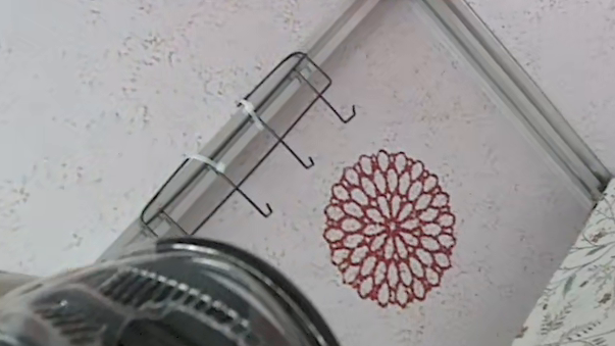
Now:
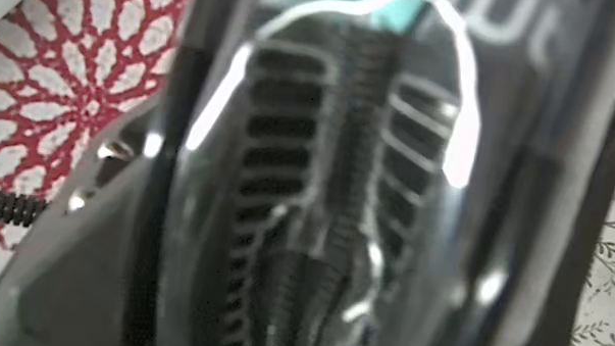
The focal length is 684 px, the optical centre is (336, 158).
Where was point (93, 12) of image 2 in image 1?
out of view
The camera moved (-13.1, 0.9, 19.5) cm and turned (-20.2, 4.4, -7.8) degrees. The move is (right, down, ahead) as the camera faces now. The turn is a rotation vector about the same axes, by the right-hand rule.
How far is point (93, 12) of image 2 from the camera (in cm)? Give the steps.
In image 1: out of view, so can't triangulate
Estimated depth ≈ 45.5 cm
